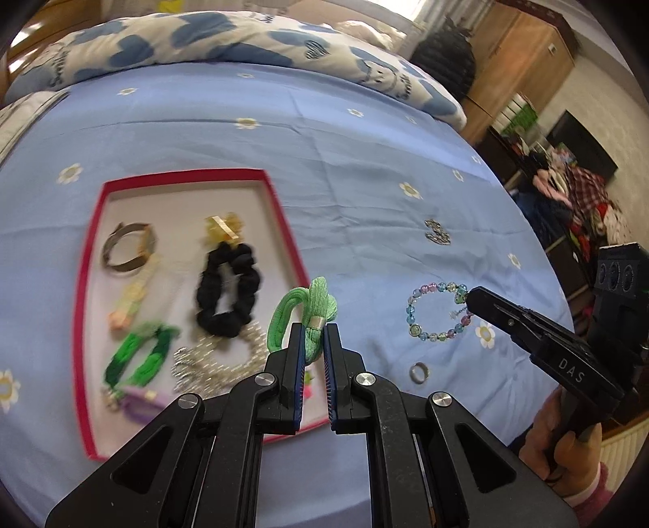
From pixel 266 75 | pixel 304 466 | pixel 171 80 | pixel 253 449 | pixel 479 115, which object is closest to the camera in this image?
pixel 253 449

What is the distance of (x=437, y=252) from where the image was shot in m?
0.365

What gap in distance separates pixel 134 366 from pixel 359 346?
0.678ft

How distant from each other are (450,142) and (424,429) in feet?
3.350

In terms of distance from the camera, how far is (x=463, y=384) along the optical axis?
0.240 meters

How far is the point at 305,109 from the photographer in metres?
0.490

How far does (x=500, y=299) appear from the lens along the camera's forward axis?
14.0 centimetres

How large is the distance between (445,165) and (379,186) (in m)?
0.378

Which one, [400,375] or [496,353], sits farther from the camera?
[496,353]

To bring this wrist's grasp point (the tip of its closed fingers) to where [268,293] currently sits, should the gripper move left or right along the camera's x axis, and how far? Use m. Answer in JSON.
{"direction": "left", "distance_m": 0.042}

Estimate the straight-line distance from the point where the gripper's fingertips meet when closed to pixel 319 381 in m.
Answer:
0.093

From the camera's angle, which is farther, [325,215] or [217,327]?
[325,215]

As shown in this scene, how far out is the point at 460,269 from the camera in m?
0.362

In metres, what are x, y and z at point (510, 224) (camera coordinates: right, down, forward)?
(0.594, -0.128, 0.574)

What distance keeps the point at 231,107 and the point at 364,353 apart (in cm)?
48.9

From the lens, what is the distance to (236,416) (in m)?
0.062

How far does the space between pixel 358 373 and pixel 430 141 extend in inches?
33.19

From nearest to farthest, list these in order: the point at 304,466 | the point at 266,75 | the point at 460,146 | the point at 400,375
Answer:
1. the point at 304,466
2. the point at 400,375
3. the point at 266,75
4. the point at 460,146

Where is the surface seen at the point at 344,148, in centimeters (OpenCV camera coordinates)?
(5.9, -22.6, 43.7)

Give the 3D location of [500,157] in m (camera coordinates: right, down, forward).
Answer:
(1.541, -0.902, 1.485)

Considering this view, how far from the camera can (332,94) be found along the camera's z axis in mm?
612

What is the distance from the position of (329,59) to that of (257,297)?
83.6cm

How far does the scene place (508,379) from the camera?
0.863 feet

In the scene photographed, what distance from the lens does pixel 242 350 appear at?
0.193 m

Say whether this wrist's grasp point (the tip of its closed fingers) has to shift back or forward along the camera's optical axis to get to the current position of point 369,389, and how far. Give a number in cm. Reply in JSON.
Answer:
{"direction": "back", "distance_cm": 5.7}

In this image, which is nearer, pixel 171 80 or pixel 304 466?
pixel 304 466

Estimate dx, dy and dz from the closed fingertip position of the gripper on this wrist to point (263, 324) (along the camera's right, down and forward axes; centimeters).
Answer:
(-4.4, 1.6, 8.5)
